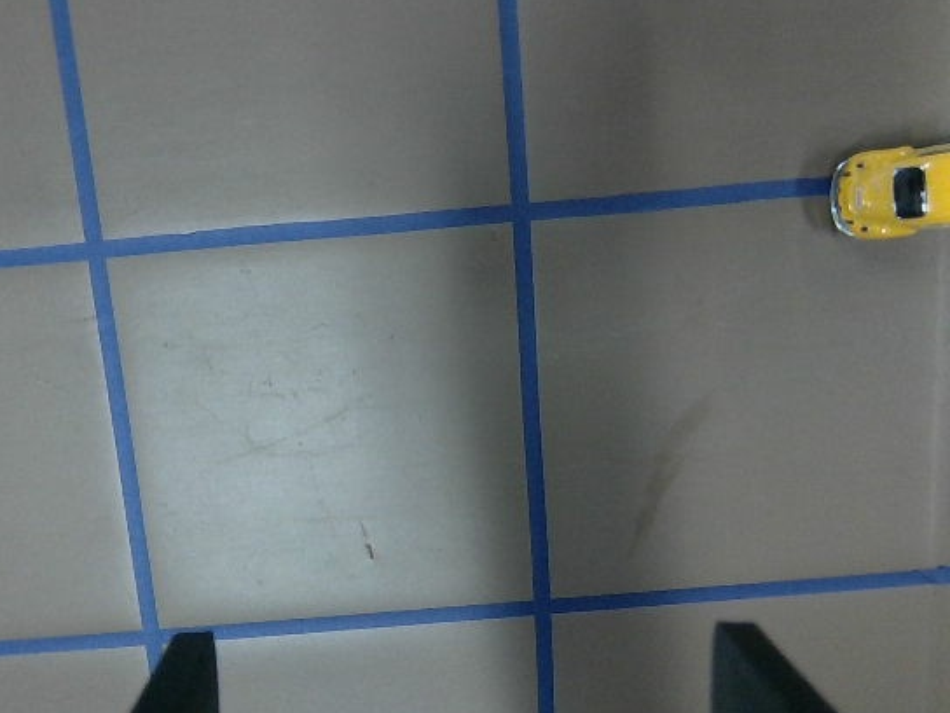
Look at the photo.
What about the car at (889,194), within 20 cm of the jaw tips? No
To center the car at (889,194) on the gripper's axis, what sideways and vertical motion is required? Right: 24.4 cm, up: 11.1 cm
